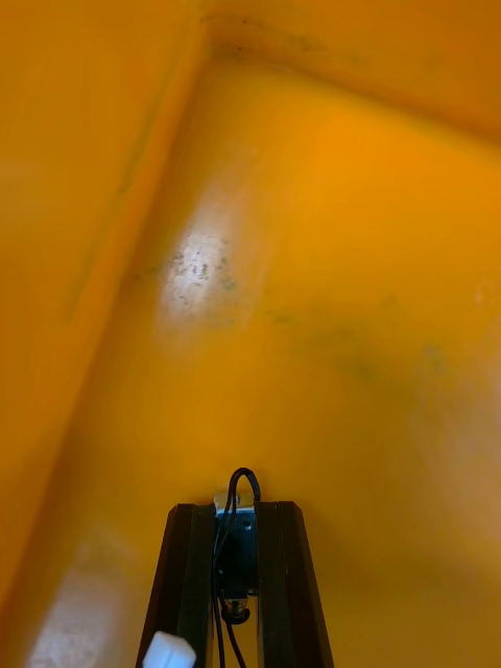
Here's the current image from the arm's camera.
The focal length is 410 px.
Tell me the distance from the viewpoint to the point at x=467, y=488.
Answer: 103 mm
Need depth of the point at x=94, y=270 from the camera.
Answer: 96 mm
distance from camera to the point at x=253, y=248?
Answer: 107 mm
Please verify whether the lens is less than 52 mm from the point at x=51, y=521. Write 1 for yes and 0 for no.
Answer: 0
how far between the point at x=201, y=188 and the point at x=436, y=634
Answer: 129 mm
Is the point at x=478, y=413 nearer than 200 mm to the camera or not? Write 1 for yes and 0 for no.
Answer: 1
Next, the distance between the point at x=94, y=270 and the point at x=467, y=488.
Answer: 107 mm
